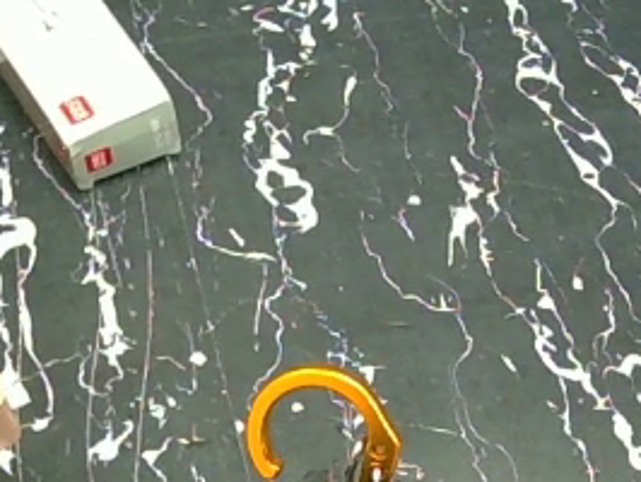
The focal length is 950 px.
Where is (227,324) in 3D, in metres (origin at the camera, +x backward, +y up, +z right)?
(-0.428, -0.038, -0.041)

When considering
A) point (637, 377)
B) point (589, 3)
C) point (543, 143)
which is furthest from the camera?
point (589, 3)

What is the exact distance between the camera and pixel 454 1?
0.547 metres

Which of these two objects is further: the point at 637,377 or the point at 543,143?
the point at 543,143

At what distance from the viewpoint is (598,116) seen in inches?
20.40

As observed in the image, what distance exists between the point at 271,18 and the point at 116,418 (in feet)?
0.773

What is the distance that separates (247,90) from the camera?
496 mm

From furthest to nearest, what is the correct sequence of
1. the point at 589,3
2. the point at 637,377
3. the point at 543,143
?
the point at 589,3 > the point at 543,143 > the point at 637,377

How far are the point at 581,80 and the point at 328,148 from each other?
15.2 cm

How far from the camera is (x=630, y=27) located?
55.5cm

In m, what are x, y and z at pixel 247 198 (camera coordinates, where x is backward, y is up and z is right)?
(-0.463, 0.019, -0.035)

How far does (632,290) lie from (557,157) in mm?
82

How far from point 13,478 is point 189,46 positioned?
23.8 centimetres

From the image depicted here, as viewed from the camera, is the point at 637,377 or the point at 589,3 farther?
the point at 589,3

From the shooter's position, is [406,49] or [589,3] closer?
[406,49]

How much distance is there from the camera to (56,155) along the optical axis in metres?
0.460

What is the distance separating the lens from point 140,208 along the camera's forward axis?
0.454m

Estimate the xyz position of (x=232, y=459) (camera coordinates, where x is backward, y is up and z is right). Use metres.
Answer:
(-0.396, -0.093, -0.037)

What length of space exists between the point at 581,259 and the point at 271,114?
172 millimetres

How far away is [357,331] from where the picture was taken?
1.424ft

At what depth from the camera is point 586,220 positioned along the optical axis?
0.482 meters

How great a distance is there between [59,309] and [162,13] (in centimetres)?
17.7

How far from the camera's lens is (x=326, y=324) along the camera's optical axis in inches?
17.09
